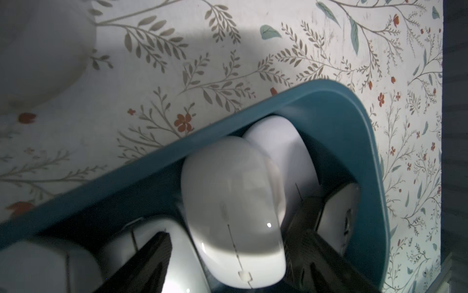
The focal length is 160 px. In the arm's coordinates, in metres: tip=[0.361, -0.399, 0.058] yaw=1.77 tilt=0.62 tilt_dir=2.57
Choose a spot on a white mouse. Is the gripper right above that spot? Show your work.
White mouse: pixel (232, 198)
Where the gripper would land: (233, 238)
Gap right in the image ≈ -0.001 m
Gap up in the image ≈ 0.023 m
Image right, in the arm's axes = (cos(yaw), sin(yaw)) = (cos(1.77), sin(1.77)) = (-0.198, 0.980)
Image up, in the arm's axes = (-sin(yaw), cos(yaw)) = (-0.980, -0.198)
Move = gap right · image right + gap up · image up = -0.001 · (-0.198, 0.980) + 0.023 · (-0.980, -0.198) = (-0.022, -0.006) m
New position = tip + move = (0.361, -0.399) + (-0.022, -0.006) = (0.339, -0.405) m
Length of the move = √((-0.022)² + (-0.006)²) = 0.023 m
Lined up (within 0.02 m)? 0.023 ≥ 0.02, so no
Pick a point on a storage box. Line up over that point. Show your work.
Storage box: pixel (367, 142)
Where the gripper would land: (233, 238)
Gap right in the image ≈ 0.084 m
Gap up in the image ≈ 0.051 m
Image right, in the arm's axes = (cos(yaw), sin(yaw)) = (cos(1.77), sin(1.77)) = (-0.198, 0.980)
Image up, in the arm's axes = (-sin(yaw), cos(yaw)) = (-0.980, -0.198)
Move = gap right · image right + gap up · image up = 0.084 · (-0.198, 0.980) + 0.051 · (-0.980, -0.198) = (-0.067, 0.072) m
New position = tip + move = (0.361, -0.399) + (-0.067, 0.072) = (0.294, -0.327) m
Length of the move = √((-0.067)² + 0.072²) = 0.098 m
Already lined up (within 0.02 m)? 0.098 ≥ 0.02, so no
